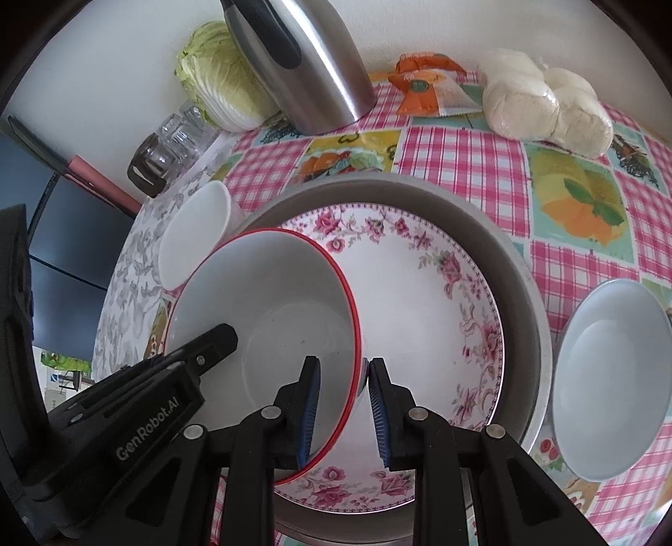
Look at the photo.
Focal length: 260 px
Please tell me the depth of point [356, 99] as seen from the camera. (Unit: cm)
24.3 cm
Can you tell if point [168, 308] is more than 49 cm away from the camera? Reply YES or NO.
NO
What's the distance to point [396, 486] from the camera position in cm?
10.5 cm
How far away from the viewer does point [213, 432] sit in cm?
6.9 cm
